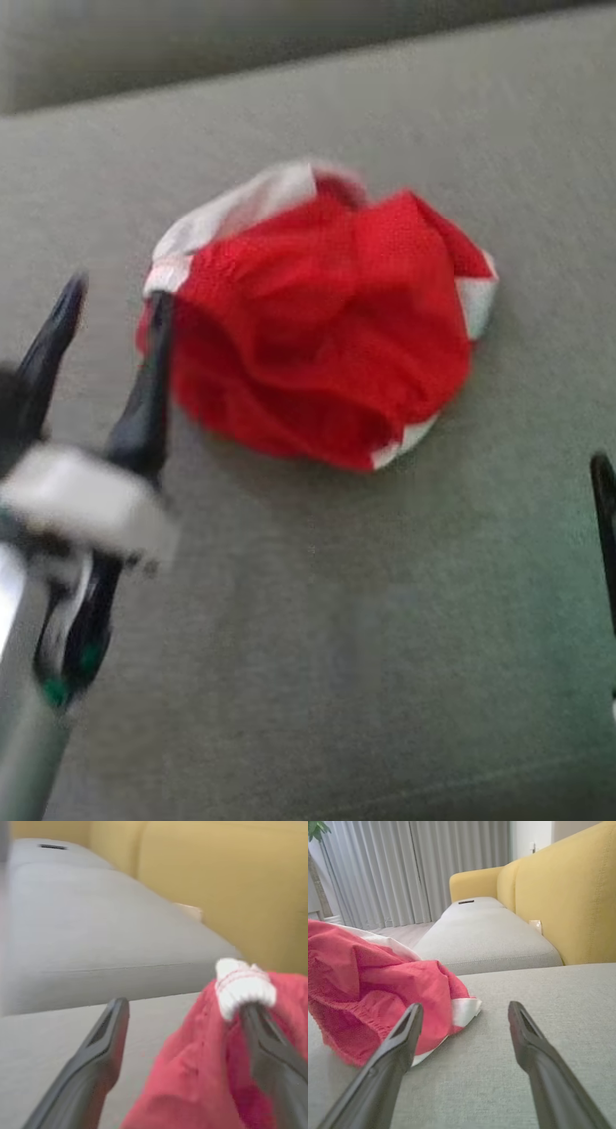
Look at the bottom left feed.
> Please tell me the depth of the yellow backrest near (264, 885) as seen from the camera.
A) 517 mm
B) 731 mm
B)
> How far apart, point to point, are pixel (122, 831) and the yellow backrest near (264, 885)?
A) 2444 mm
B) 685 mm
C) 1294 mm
C)
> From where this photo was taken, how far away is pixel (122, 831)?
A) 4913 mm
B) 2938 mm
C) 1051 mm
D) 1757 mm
D)
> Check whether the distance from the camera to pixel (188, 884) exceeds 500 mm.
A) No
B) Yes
B)
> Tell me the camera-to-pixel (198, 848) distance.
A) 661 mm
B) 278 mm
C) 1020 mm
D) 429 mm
C)
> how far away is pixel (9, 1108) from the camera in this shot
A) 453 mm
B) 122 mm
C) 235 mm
C)
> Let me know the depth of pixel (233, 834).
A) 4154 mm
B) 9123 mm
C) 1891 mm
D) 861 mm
D)
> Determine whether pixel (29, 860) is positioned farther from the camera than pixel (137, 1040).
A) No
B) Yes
B)
